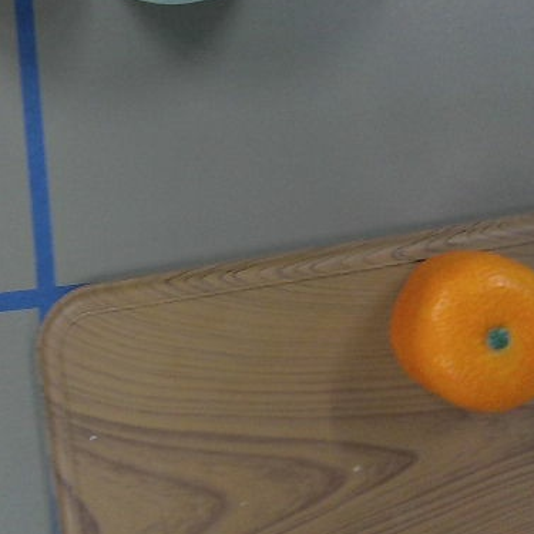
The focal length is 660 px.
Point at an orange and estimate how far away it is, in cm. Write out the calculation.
Location: (476, 322)
Edges: (477, 251), (477, 410)
Span in pixels = 410 - 251 = 159 px
Real span ≈ 7.1 cm
Depth = focal length × real span / span in pixels = 660 × 7.1 / 159 = 29.5 cm
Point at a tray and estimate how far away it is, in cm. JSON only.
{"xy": [235, 410], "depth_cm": 33.0}
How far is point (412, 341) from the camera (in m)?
0.296
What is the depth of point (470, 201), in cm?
34.9
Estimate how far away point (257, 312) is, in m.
0.334
